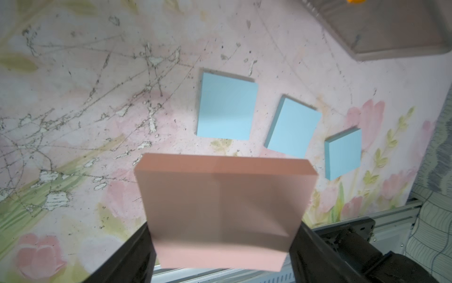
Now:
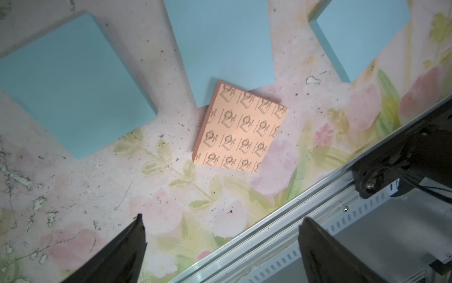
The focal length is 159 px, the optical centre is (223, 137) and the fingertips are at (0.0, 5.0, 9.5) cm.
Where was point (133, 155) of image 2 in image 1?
[217, 151]
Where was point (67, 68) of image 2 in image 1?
[232, 95]
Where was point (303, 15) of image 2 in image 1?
[324, 136]
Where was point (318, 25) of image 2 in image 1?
[328, 145]
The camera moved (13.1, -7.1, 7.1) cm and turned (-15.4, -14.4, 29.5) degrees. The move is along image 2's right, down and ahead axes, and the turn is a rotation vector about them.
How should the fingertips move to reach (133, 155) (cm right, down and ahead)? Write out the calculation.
In image 1: (217, 151)
Lens distortion: small
Without the rotation = (217, 151) rotated by (15.4, 14.4, -29.5) degrees = (253, 100)
Shift in x = 253 − 133 = 120 px
Pixels from centre = 253 − 223 = 30 px
Depth = (focal length × move right − pixels from centre × move ahead) / shift = (159 × 13.1 − 30 × 7.1) / 120 = (2082.9 − 213) / 120 = 1869.9 / 120 = 15.6 cm
Right of the camera = (x − centre x) × depth / focal length = (133 − 223) × 15.6 / 159 = -8.8 cm
Down from the camera = (y − centre y) × depth / focal length = (155 − 137) × 15.6 / 159 = 1.8 cm
Offset = (right, down, depth) − fingertips = (-8.8, 1.8, 15.6) − (0.0, 5.0, 9.5) = (-8.8, -3.2, 6.1) cm
Between the fingers? no
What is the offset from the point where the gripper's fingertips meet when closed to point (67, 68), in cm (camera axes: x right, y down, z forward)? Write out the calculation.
In image 1: (232, 95)
Lens distortion: small
Without the rotation = (232, 95) rotated by (15.4, 14.4, -29.5) degrees = (238, 34)
Shift in x = 238 − 67 = 171 px
Pixels from centre = 238 − 223 = 15 px
Depth = (focal length × move right − pixels from centre × move ahead) / shift = (159 × 13.1 − 15 × 7.1) / 171 = (2082.9 − 106.5) / 171 = 1976.4 / 171 = 11.6 cm
Right of the camera ≈ -11.4 cm
Down from the camera ≈ -4.7 cm
Offset = (right, down, depth) − fingertips = (-11.4, -4.7, 11.6) − (0.0, 5.0, 9.5) = (-11.4, -9.7, 2.1) cm
Between the fingers? no
